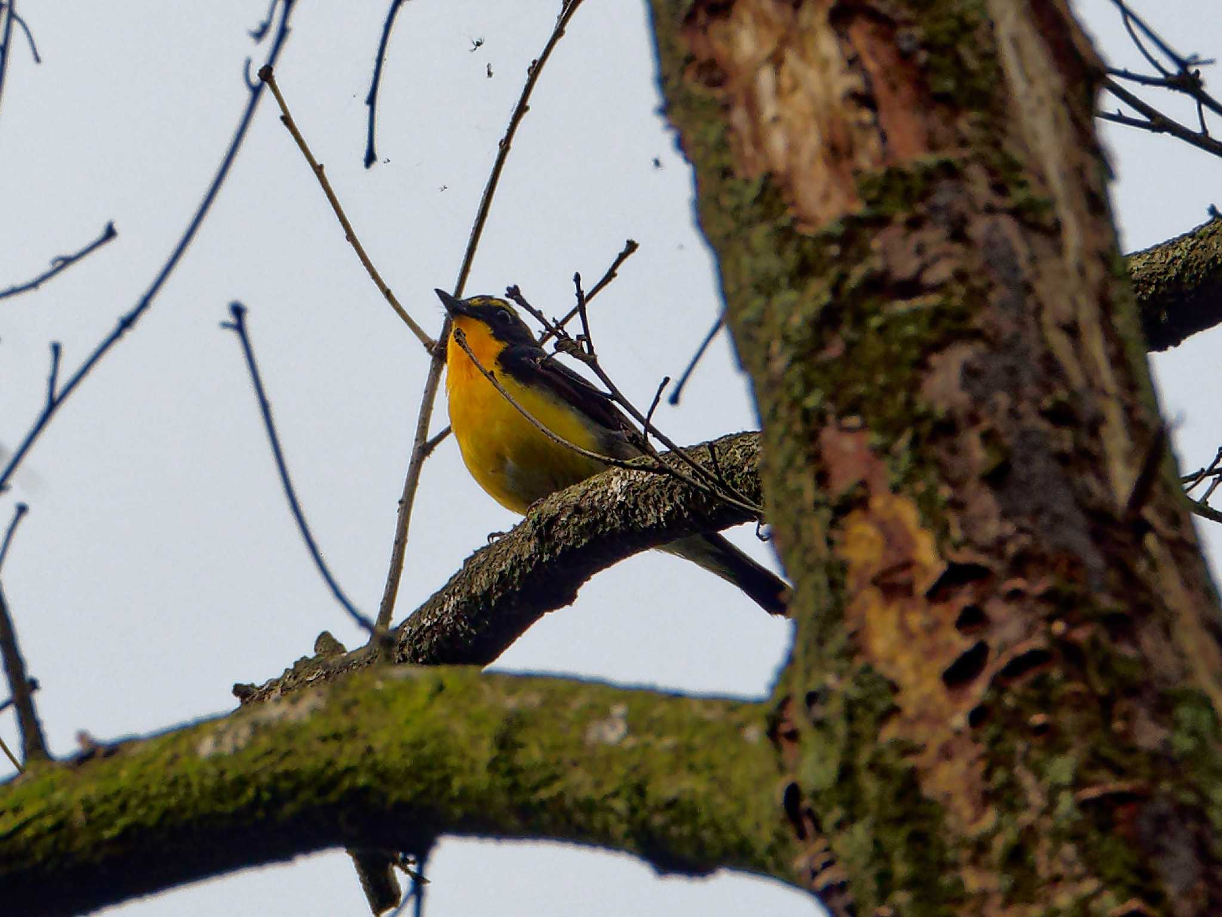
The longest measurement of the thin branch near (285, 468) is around 85 millimetres.
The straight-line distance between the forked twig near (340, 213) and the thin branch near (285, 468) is 144 millimetres.
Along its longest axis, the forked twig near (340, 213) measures 98 millimetres.
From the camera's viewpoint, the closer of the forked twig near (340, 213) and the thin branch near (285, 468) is the thin branch.
